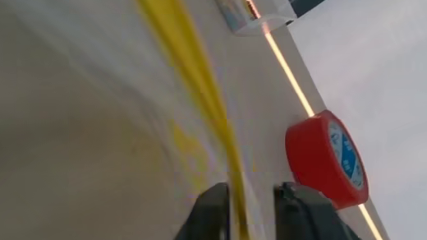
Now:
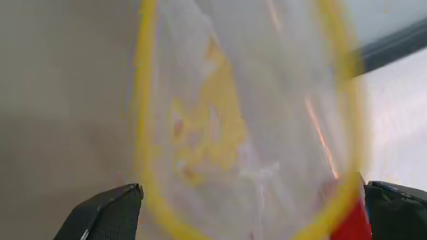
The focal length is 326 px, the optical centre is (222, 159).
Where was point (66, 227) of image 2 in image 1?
on the gripper
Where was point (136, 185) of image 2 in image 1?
on the gripper
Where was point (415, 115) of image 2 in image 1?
[403, 17]
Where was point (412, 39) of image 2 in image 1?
out of view
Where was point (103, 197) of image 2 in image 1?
on the gripper
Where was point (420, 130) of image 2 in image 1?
[410, 33]
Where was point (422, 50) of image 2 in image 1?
out of view
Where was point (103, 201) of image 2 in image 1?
on the gripper
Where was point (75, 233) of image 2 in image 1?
on the gripper
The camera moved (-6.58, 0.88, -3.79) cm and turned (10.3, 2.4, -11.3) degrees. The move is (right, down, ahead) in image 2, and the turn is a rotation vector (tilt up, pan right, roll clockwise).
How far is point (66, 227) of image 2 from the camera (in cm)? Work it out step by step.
Same point in image 1: it moves with the camera, so can't triangulate
Estimated depth ≈ 6.8 cm
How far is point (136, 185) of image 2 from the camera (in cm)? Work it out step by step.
Same point in image 1: it moves with the camera, so can't triangulate
Estimated depth ≈ 9.8 cm
